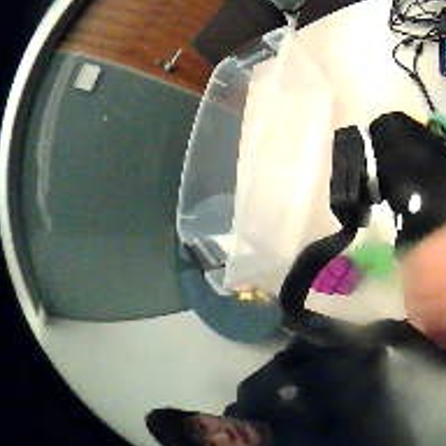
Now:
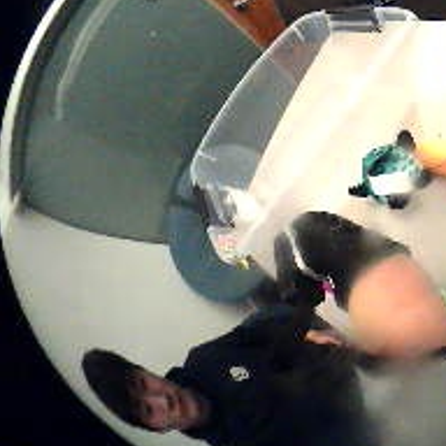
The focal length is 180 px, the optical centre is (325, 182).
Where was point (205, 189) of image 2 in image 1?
[194, 245]
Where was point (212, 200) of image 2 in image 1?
[202, 252]
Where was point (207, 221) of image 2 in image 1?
[203, 270]
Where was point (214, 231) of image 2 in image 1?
[212, 276]
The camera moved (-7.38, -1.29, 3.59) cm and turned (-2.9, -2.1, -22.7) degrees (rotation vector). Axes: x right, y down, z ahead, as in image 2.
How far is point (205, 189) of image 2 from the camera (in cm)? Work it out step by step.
In image 1: (194, 245)
Lens distortion: too large to triangulate
Depth ≈ 31.5 cm
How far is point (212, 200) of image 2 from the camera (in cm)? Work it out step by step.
In image 1: (202, 252)
Lens distortion: too large to triangulate
Depth ≈ 30.3 cm
